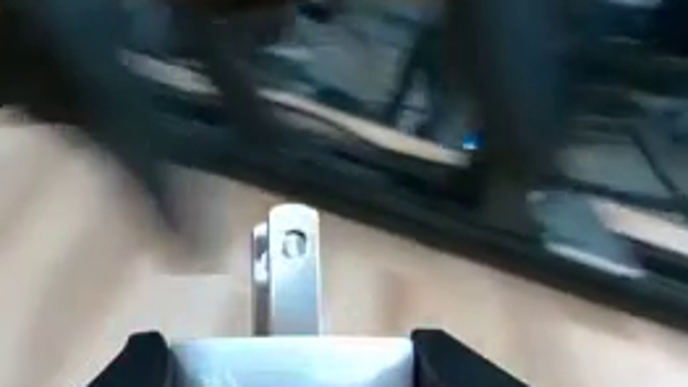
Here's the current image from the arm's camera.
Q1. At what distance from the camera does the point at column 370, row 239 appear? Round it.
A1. 19 inches

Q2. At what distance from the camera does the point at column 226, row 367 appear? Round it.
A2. 4 inches

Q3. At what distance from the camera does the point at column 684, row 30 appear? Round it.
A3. 148 inches

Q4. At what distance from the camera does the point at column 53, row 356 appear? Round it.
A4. 12 inches

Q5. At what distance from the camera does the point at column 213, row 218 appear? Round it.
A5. 18 inches

